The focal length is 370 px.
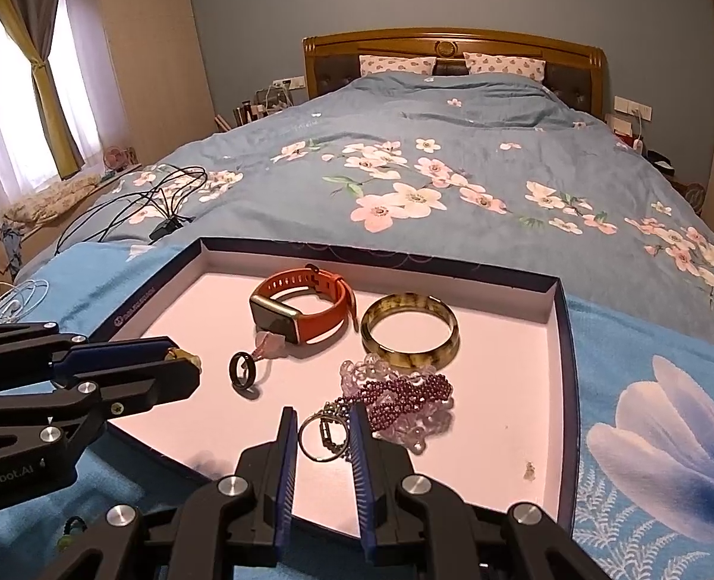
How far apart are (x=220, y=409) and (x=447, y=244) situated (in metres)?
0.35

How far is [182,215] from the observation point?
0.73 m

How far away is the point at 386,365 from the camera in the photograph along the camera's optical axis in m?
0.20

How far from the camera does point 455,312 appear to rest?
24.7 centimetres

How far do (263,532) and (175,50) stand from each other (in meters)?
3.04

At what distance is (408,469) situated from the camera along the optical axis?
0.09m

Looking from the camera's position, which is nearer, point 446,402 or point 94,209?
point 446,402

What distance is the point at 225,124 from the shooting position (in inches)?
102.17

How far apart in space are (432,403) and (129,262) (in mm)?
343

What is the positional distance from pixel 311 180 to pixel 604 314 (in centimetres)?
48.0

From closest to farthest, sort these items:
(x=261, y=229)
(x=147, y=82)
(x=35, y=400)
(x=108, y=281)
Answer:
(x=35, y=400), (x=108, y=281), (x=261, y=229), (x=147, y=82)

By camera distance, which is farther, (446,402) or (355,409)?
(446,402)

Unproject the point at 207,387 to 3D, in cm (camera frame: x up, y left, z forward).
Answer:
(-6.0, 9.2, 20.7)

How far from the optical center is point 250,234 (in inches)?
20.06

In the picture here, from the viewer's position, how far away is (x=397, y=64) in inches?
68.94

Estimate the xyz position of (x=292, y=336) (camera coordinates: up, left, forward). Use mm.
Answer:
(-29, 40, 225)

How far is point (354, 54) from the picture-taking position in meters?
1.90

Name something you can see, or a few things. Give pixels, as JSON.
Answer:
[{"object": "chain", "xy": [328, 437]}]
